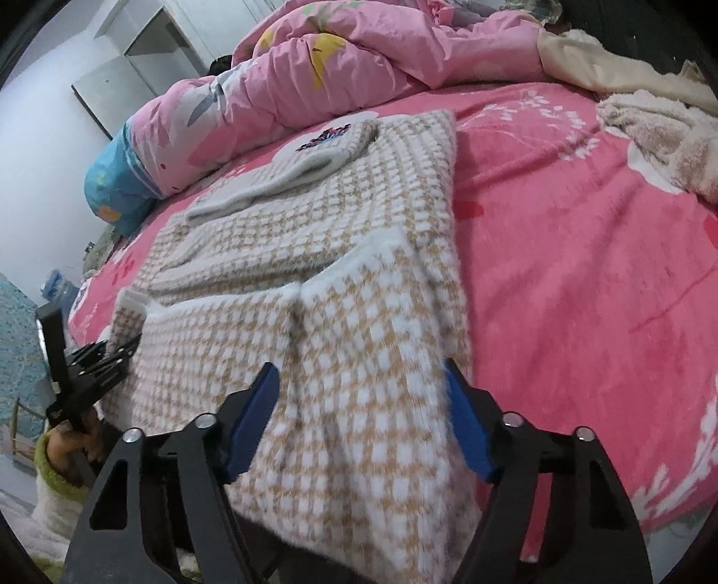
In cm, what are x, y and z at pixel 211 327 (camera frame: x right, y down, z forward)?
(-10.8, 2.2, 18.8)

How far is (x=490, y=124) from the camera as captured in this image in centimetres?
23.2

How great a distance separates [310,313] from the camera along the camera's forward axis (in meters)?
0.165

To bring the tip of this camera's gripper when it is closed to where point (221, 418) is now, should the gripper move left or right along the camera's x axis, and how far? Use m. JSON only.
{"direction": "left", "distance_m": 0.044}

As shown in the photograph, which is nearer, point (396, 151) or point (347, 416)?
point (347, 416)

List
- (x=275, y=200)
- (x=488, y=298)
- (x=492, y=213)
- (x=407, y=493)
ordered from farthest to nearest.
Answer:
(x=275, y=200), (x=492, y=213), (x=488, y=298), (x=407, y=493)

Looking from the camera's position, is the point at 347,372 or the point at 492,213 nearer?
the point at 347,372

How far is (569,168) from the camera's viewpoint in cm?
17.2

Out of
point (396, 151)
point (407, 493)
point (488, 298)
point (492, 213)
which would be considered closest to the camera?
point (407, 493)

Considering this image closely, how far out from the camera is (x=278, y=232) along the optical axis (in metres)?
0.223

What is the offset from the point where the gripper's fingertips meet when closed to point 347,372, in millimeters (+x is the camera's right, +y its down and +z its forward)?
(-5, 0, 3)

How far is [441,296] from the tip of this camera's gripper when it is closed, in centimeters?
5.7

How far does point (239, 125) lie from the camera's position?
440 mm

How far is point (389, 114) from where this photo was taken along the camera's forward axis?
357mm

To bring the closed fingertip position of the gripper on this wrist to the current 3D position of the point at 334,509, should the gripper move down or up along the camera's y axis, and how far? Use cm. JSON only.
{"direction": "down", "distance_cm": 6.5}

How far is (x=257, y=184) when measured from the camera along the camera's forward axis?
0.871 ft

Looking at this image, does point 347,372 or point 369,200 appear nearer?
point 347,372

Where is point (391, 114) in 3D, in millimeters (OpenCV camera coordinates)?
(56, -281, 356)

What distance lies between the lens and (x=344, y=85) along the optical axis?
37.9cm

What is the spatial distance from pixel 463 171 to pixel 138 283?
42.0cm

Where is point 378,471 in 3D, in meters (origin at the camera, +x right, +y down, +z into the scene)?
(0.010, 0.071, 0.097)

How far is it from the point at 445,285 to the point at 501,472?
9.9 centimetres

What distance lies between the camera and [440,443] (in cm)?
8.9

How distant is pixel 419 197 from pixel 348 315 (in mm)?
87

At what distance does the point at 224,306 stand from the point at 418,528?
7.23 inches

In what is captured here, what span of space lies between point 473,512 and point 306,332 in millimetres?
131

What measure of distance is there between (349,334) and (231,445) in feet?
0.283
